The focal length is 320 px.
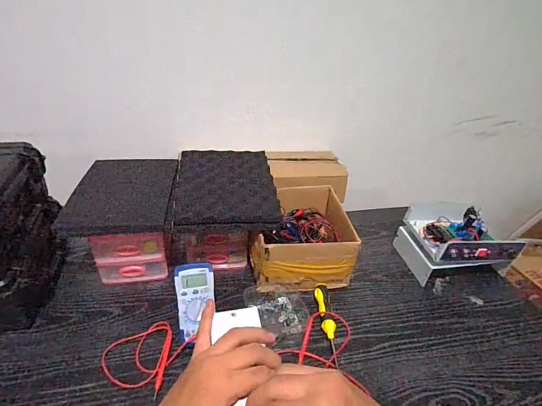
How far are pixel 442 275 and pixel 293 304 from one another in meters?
0.365

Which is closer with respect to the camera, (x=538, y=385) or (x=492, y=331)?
(x=538, y=385)

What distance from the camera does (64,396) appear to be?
1.606 ft

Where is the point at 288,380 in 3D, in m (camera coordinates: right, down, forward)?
(0.015, 0.150, 0.272)

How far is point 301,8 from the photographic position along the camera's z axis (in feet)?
4.615

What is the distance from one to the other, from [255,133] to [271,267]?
0.992 metres

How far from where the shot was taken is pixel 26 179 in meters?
0.593

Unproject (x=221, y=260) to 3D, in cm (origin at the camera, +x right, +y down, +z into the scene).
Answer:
(-10.9, 12.6, 70.7)

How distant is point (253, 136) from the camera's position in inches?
58.69

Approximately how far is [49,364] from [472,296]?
32.19 inches

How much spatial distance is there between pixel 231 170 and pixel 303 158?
1.677ft

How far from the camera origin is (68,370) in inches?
20.38

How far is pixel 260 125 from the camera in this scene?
1.494 meters

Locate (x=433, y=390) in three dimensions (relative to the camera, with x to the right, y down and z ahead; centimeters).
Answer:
(27.3, 31.4, 54.1)

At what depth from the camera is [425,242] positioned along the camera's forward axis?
71.5 cm

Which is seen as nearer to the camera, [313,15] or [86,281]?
[86,281]

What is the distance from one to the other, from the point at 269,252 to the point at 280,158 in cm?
61.8

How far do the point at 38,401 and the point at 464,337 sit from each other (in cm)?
72.1

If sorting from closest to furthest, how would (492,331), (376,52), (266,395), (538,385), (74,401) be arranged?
(266,395)
(74,401)
(538,385)
(492,331)
(376,52)

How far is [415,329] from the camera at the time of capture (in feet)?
2.015

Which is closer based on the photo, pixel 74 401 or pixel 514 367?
pixel 74 401

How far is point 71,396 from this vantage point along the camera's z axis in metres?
0.491

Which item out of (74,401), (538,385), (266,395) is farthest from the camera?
(538,385)
